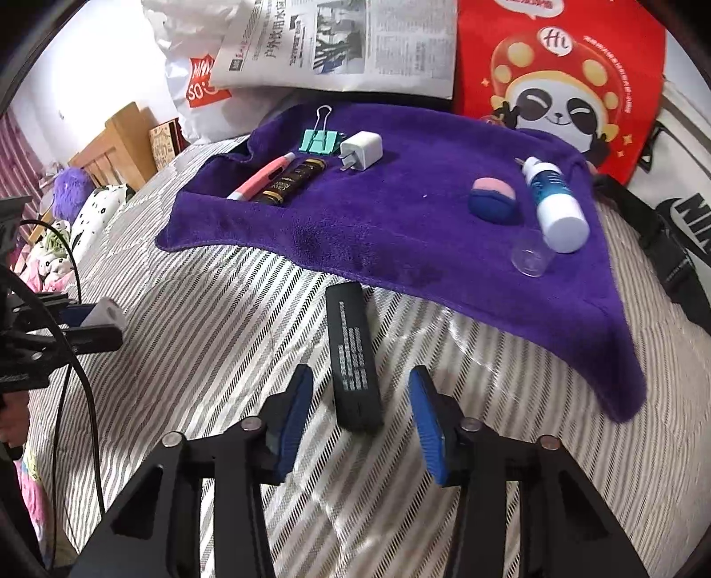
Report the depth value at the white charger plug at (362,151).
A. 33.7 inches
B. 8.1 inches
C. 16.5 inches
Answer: B.
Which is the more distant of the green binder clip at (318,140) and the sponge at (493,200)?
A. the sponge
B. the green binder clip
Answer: B.
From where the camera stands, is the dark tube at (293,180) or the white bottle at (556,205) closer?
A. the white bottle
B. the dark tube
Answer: A.
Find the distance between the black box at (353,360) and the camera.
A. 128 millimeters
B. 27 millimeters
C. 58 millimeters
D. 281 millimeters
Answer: A.
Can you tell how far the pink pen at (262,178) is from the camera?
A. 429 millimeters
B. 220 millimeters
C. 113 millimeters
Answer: B.
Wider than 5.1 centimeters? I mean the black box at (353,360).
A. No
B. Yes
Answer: A.
